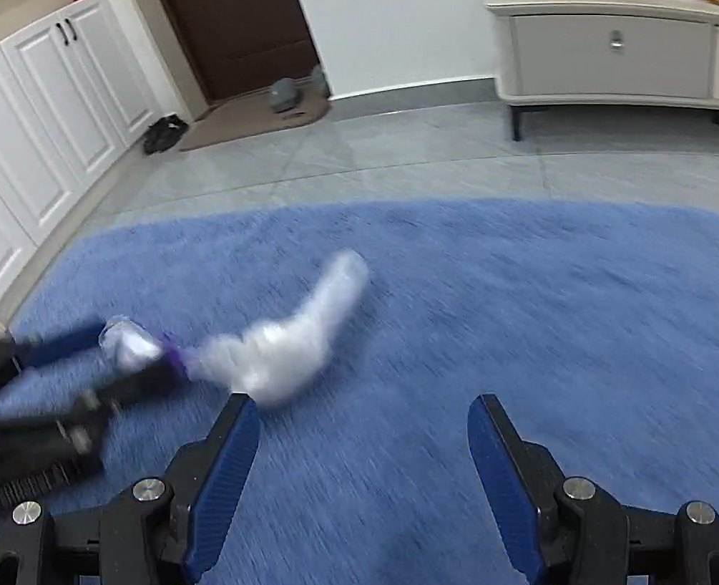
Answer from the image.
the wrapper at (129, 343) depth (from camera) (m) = 0.208
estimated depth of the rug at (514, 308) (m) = 0.191
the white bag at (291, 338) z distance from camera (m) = 0.179
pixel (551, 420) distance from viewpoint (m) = 0.151
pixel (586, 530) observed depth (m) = 0.062
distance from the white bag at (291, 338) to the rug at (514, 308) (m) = 0.099
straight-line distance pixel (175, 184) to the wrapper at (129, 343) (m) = 1.601
